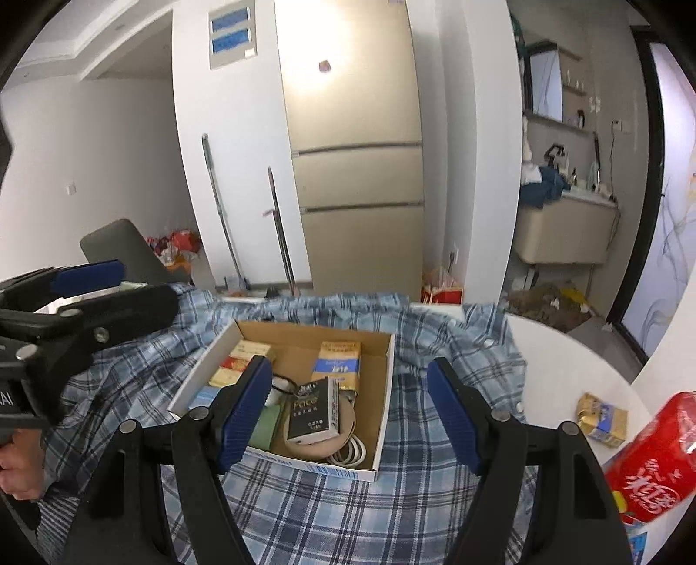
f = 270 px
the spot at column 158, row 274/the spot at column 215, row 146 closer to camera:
The spot at column 158, row 274.
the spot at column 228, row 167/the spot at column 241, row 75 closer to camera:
The spot at column 241, row 75.
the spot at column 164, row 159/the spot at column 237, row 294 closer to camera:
The spot at column 237, row 294.
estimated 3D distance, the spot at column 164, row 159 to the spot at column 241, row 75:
6.9 feet.
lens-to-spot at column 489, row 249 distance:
3.9 feet.
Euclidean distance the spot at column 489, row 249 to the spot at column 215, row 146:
5.7 feet.
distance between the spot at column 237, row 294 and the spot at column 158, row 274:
2.9 feet.
